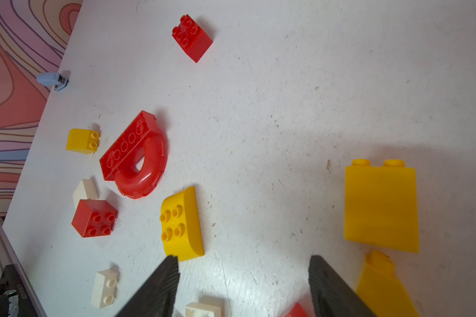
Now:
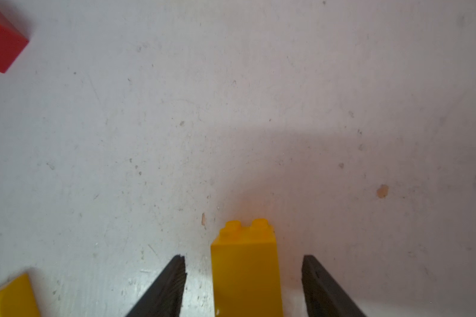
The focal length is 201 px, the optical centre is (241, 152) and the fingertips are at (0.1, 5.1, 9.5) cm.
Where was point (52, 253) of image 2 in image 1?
[210, 176]
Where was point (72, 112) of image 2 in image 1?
[234, 84]
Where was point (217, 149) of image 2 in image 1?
[348, 107]
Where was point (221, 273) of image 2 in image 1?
[355, 187]
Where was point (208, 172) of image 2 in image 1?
[337, 126]
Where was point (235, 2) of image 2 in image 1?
out of view
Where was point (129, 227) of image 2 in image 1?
[265, 164]
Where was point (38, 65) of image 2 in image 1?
[217, 55]
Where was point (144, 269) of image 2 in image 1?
[273, 197]
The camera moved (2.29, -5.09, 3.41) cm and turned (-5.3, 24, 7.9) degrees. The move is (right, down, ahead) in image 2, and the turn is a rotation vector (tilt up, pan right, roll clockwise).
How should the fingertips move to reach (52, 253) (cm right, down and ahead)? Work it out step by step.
Same point in image 1: (210, 176)
Lens distortion: small
Without the rotation = (210, 176) rotated by (5.3, -24, -7.9) degrees = (116, 171)
Parallax in y = 171 − 253 = -82 px
Pixels from centre = 171 − 152 = 19 px
Depth = (focal length × move down − pixels from centre × move ahead) / parallax = (201 × (-5.09) − 19 × 3.41) / (-82) = (-1023.09 − 64.79) / (-82) = -1087.88 / (-82) = 13.3 cm
Right of the camera ≈ -12.5 cm
Down from the camera ≈ 6.2 cm
Offset = (right, down, depth) − fingertips = (-12.5, 6.2, 13.3) − (0.1, 5.1, 9.5) = (-12.6, 1.1, 3.8) cm
Between the fingers? no
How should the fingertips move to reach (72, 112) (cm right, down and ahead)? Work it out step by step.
Same point in image 1: (234, 84)
Lens distortion: small
Without the rotation = (234, 84) rotated by (5.3, -24, -7.9) degrees = (128, 61)
Parallax in x = 128 − 72 = 56 px
Pixels from centre = 128 − 241 = -113 px
Depth = (focal length × move right − pixels from centre × move ahead) / parallax = (201 × 2.29 − (-113) × 3.41) / 56 = (460.29 − (-385.33)) / 56 = 845.62 / 56 = 15.1 cm
Right of the camera = (x − centre x) × depth / focal length = (72 − 241) × 15.1 / 201 = -12.7 cm
Down from the camera = (y − centre y) × depth / focal length = (112 − 152) × 15.1 / 201 = -3.0 cm
Offset = (right, down, depth) − fingertips = (-12.7, -3.0, 15.1) − (0.1, 5.1, 9.5) = (-12.8, -8.1, 5.6) cm
Between the fingers? no
